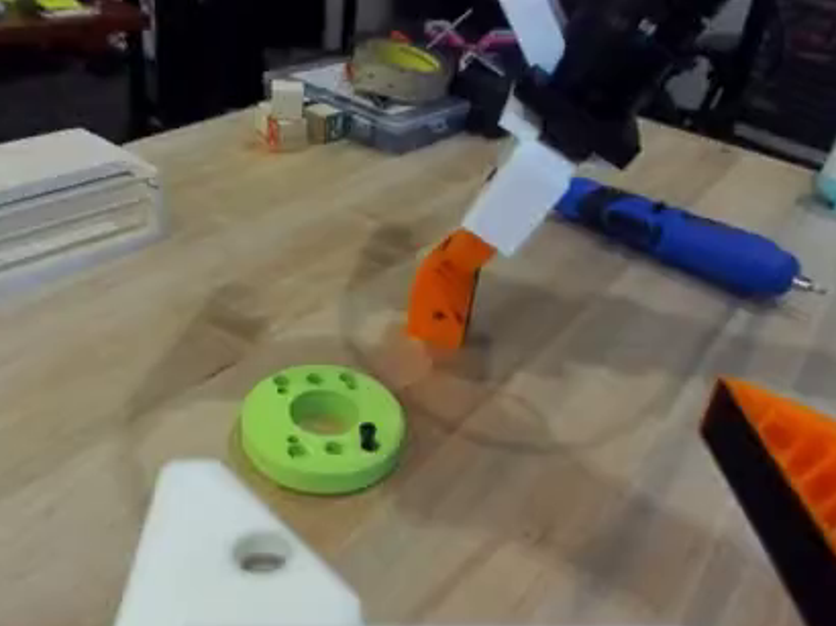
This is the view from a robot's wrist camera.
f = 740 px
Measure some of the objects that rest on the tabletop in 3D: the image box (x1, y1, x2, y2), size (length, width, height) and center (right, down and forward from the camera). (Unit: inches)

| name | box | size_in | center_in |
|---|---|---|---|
| green plastic ring | [241, 365, 406, 495] | [3.3, 3.2, 0.8] | [-2.0, 2.5, 15.5] |

